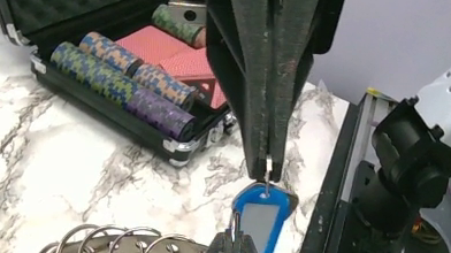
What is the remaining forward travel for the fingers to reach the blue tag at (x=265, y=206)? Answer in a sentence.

The blue tag at (x=265, y=206) lies ahead of the gripper tips, along the gripper axis, by 2.5 centimetres.

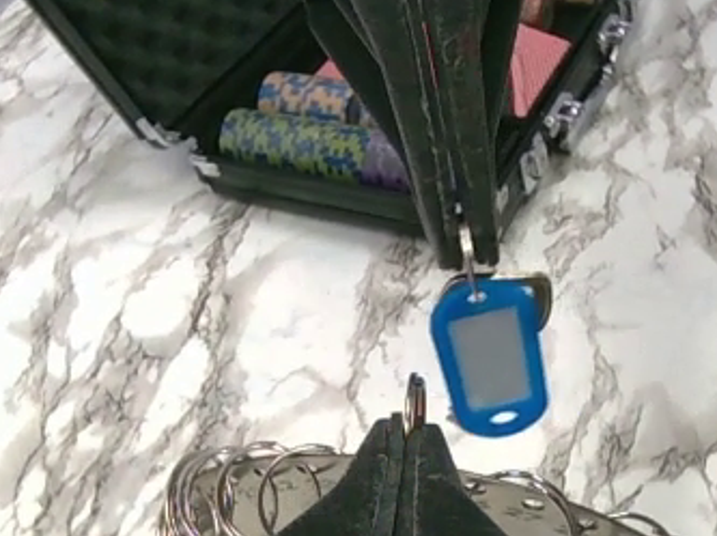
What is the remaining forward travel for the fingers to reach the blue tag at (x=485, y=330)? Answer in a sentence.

The blue tag at (x=485, y=330) lies ahead of the gripper tips, along the gripper axis, by 2.8 centimetres.

